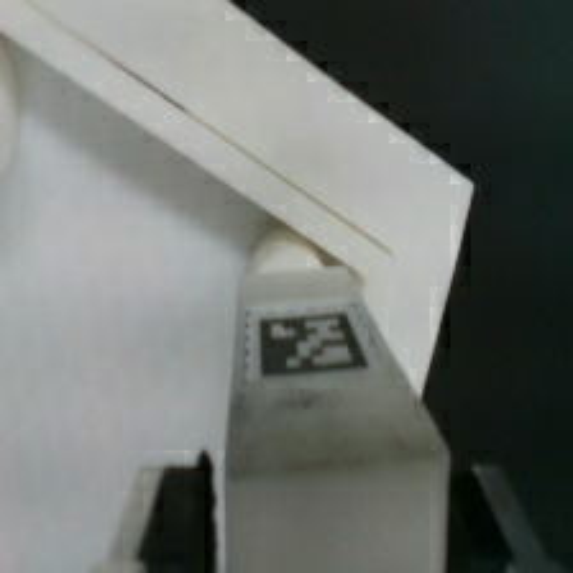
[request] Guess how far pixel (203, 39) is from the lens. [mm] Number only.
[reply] 117
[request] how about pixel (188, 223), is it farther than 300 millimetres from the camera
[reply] No
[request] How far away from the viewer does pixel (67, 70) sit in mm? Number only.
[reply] 115
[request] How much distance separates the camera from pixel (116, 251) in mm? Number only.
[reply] 148
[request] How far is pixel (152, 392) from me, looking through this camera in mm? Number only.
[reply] 156
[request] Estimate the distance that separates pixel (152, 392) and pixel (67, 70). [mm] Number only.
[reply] 72
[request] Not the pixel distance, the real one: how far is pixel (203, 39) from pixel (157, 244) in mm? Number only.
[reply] 51
